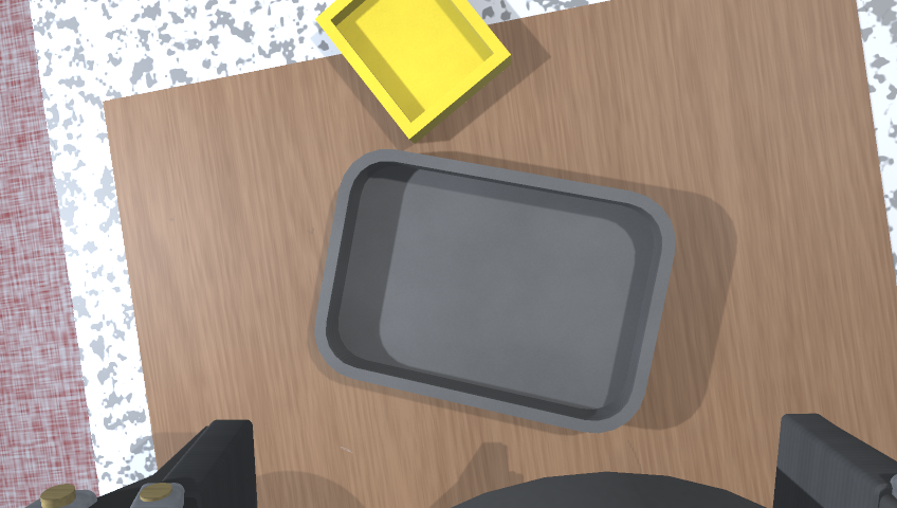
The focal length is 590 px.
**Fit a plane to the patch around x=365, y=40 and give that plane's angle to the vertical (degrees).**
90

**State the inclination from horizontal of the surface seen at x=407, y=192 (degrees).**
0

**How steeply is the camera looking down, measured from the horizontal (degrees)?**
82

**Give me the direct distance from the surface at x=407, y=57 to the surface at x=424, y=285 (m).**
0.105

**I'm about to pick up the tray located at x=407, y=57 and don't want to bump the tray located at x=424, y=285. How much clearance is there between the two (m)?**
0.006

